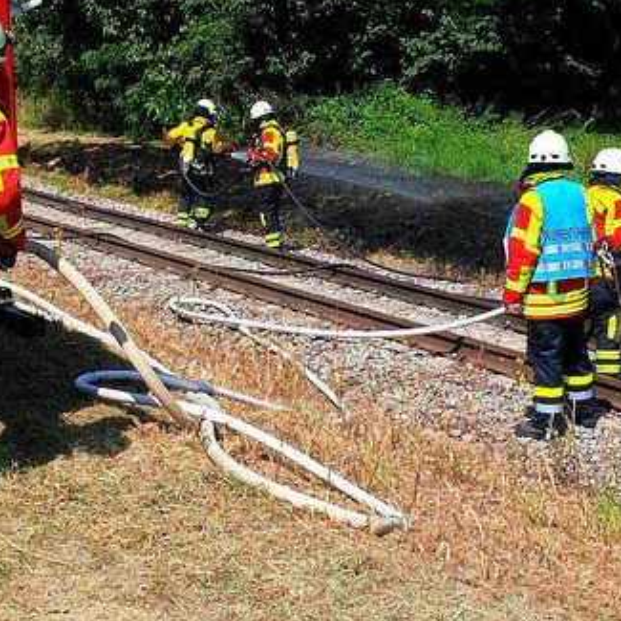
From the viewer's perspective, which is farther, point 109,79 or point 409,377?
point 109,79

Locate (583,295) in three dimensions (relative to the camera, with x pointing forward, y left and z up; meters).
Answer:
(6.97, -1.51, 0.08)

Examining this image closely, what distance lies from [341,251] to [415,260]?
949 mm

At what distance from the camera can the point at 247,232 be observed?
1529 cm

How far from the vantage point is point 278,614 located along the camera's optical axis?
444cm

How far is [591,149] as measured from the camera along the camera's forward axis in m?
17.3

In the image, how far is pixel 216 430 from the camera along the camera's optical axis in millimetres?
6332

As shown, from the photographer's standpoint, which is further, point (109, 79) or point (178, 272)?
point (109, 79)

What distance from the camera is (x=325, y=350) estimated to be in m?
9.04

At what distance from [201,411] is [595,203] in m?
3.03

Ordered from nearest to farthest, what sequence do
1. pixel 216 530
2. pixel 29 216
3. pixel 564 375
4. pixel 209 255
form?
1. pixel 216 530
2. pixel 564 375
3. pixel 209 255
4. pixel 29 216

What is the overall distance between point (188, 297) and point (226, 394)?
3.55 meters

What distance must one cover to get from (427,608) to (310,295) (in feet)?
19.7

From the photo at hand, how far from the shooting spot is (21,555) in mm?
4906

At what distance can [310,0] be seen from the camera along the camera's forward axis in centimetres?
1933

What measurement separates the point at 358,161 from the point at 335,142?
0.79 m

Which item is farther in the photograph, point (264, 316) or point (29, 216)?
point (29, 216)

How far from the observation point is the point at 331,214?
605 inches

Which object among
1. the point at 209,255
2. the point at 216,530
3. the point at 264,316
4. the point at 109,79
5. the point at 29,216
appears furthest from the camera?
the point at 109,79

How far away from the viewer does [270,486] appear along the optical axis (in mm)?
5532

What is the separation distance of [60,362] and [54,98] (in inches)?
858

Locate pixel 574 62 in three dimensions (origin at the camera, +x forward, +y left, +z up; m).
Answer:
(22.63, -4.80, 4.51)

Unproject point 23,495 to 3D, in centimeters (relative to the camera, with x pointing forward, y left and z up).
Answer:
(552, 122, -78)
